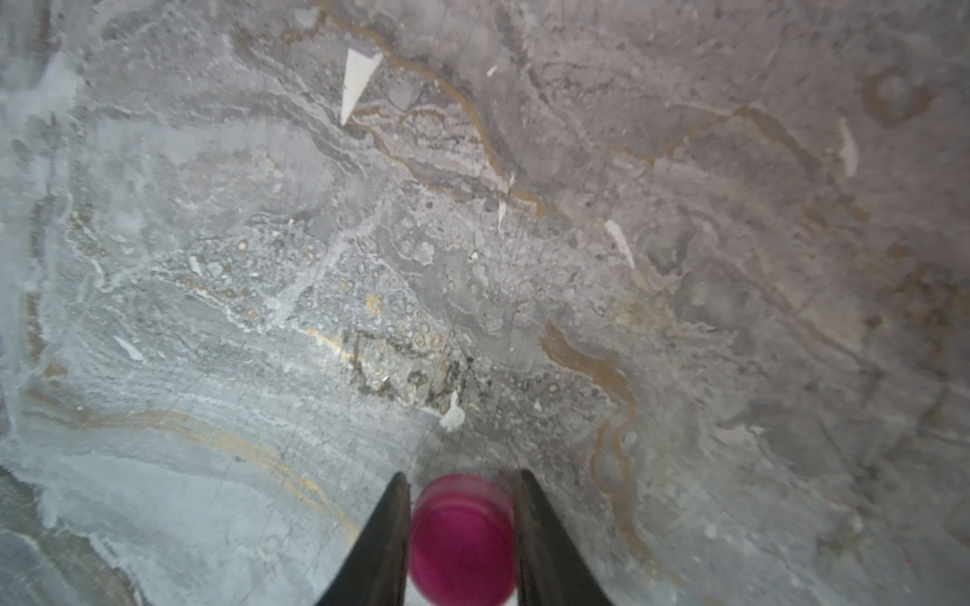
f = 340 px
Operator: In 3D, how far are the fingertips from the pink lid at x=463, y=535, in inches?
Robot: Approximately 0.4 inches.
